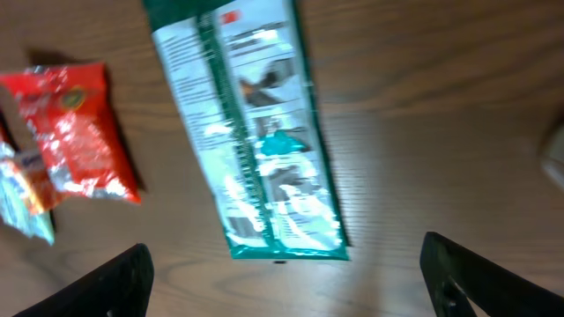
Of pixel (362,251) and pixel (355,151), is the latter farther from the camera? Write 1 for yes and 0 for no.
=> 0
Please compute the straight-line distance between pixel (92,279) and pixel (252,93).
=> About 20.1 cm.
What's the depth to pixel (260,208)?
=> About 29.4 cm.
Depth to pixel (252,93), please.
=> About 24.7 cm.
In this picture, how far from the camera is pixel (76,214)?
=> About 41.8 cm.
